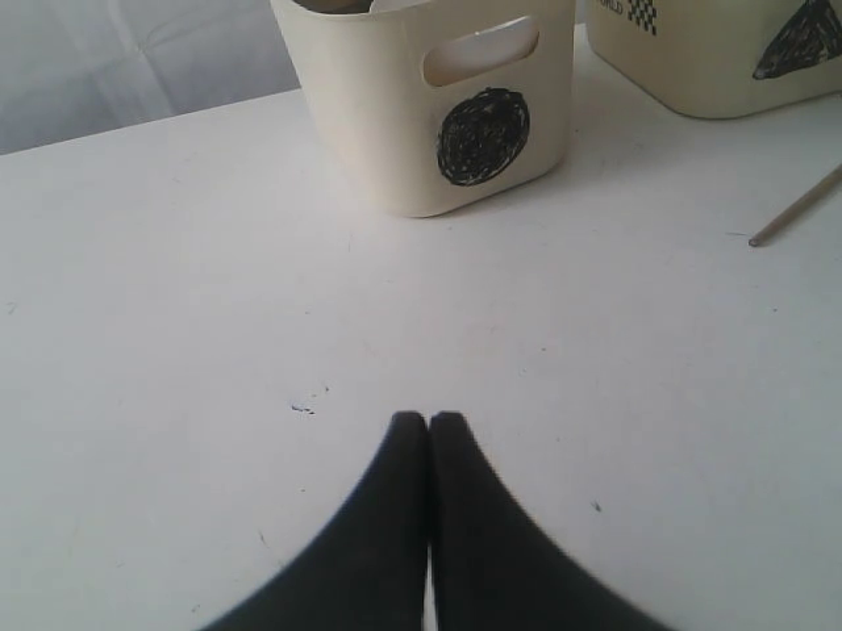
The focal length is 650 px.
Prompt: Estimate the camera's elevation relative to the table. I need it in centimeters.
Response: Around 24.9 centimetres

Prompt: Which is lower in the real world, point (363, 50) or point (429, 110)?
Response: Point (429, 110)

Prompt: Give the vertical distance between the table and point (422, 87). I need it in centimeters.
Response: Around 10.4 centimetres

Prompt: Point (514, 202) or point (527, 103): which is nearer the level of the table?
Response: Point (514, 202)

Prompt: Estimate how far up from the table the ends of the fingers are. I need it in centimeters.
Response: Around 15.1 centimetres

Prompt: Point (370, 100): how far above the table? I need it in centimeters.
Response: Around 10.1 centimetres

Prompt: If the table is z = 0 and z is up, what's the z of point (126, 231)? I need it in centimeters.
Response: Around 0.0 centimetres

